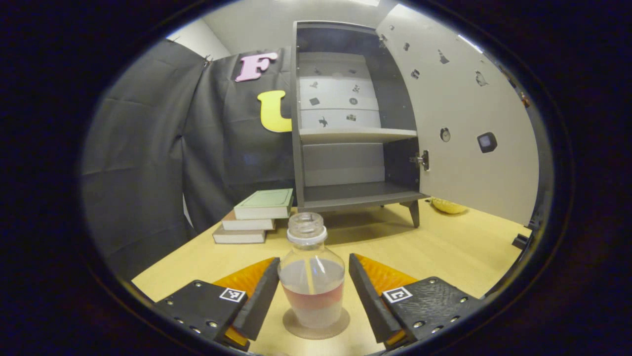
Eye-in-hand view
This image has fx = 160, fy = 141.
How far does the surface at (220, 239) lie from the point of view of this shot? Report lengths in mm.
418 millimeters
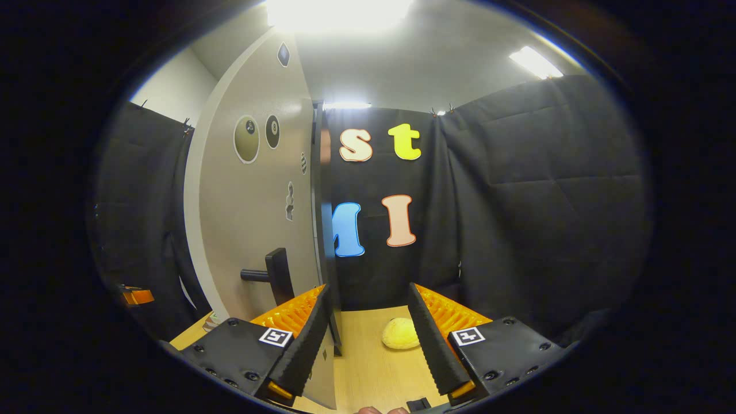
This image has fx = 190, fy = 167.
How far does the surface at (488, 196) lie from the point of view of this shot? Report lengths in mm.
788 millimeters
